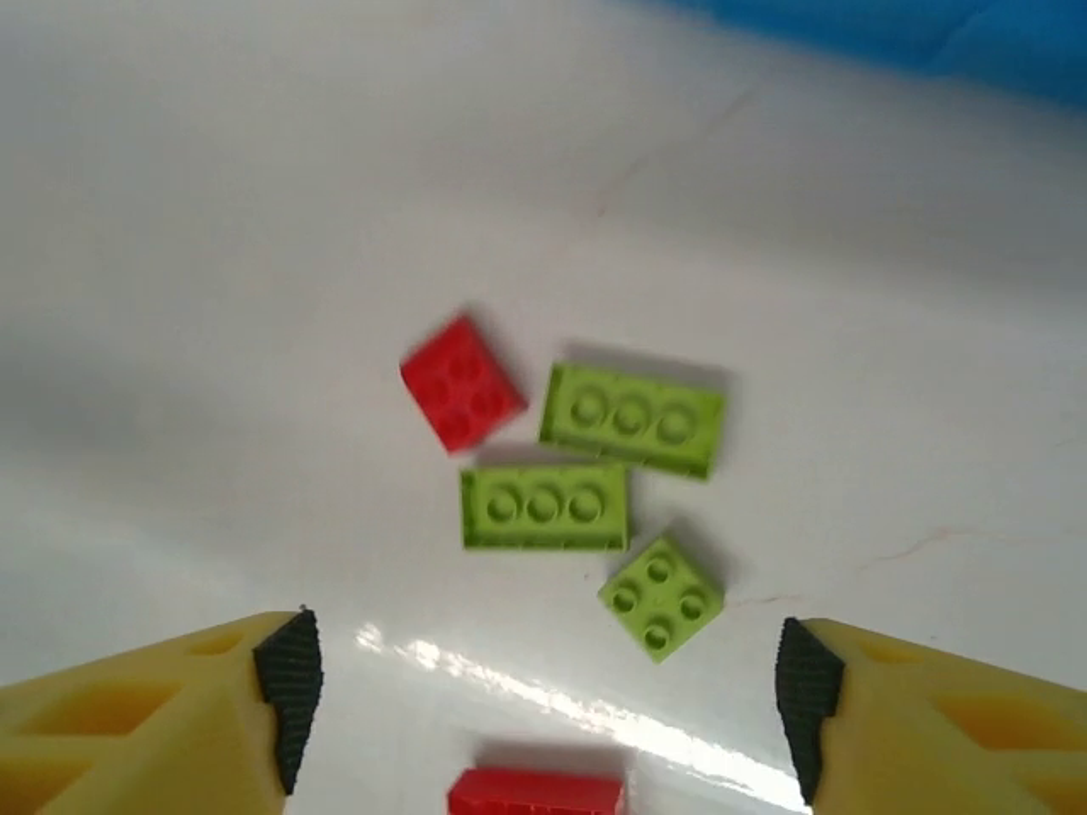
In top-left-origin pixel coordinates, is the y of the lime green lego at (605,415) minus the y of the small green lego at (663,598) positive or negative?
negative
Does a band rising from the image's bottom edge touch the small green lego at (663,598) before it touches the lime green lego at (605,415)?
yes
